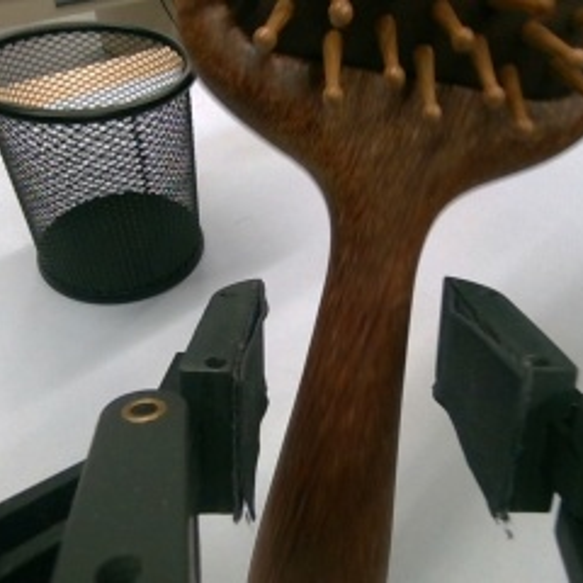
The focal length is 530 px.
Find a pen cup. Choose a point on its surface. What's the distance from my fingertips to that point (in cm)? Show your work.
Where the fingertips would meet: at (344, 327), depth ~ 11.4 cm
Pen cup: at (78, 86), depth ~ 24.1 cm
Ahead = object depth - fingertip depth = 24.1 - 11.4 = 12.7 cm
Right of the fingertips ~ -11.1 cm
Down from the fingertips ~ -10.2 cm
Total distance = sqrt(ahead**2 + right**2 + down**2) = sqrt(12.7**2 + (-11.1)**2 + (-10.2)**2) = 19.7 cm
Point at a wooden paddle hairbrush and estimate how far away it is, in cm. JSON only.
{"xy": [419, 95], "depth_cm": 8.1}
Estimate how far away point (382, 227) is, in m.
0.083
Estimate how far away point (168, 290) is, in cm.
25.7
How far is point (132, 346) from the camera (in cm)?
23.0
